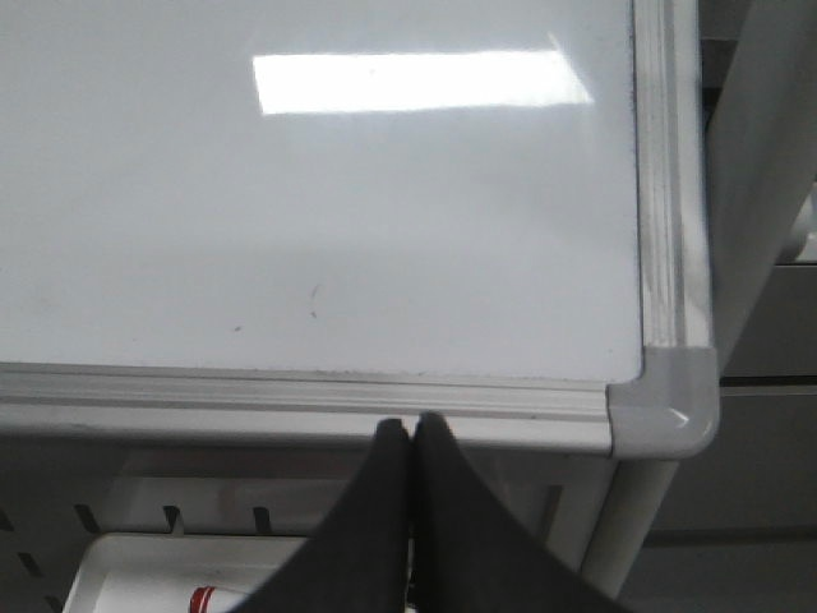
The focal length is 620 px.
Question: Along the tool's pointing axis, how far past the tip is the glossy whiteboard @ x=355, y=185?
A) 4.4 cm B) 19.8 cm C) 9.4 cm
Answer: C

Question: Need the vertical delta between the gripper's pointing axis and the glossy whiteboard in gripper coordinates.
A) up by 3.4 cm B) down by 3.4 cm
Answer: A

Question: What's the left-right separation from the fingertips to the glossy whiteboard (centimetres)?
Answer: Left by 1.7 cm

